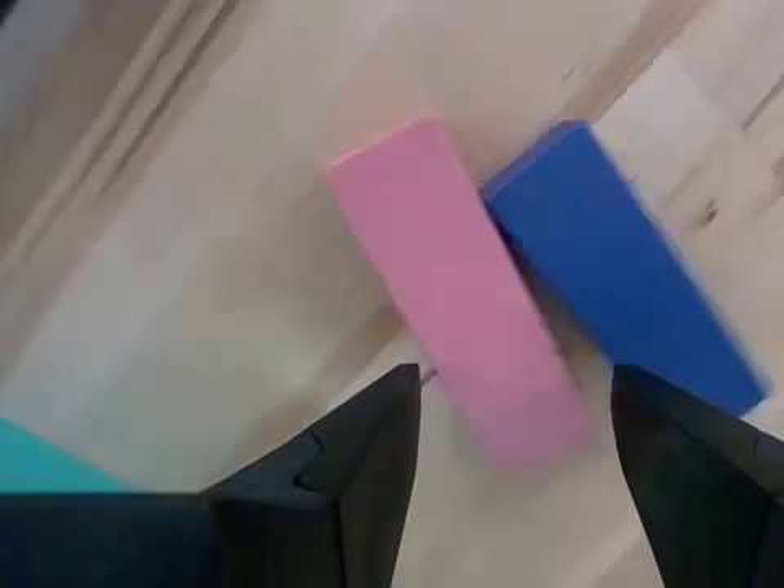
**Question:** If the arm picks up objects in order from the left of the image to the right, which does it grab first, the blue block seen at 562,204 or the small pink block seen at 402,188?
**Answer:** the small pink block

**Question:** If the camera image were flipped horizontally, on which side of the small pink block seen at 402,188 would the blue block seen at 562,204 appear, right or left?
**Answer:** left

